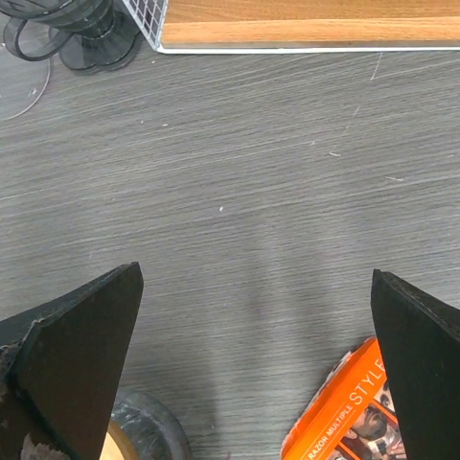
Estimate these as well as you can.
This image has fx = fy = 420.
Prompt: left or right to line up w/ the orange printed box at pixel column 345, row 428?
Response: Right.

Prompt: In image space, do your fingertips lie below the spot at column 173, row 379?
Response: No.

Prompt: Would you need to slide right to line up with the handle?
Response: No.

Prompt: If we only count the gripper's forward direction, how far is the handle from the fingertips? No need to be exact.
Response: Approximately 0.23 m.

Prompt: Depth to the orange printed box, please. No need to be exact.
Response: Approximately 0.25 m.

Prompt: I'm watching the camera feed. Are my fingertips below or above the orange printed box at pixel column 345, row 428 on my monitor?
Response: Above.

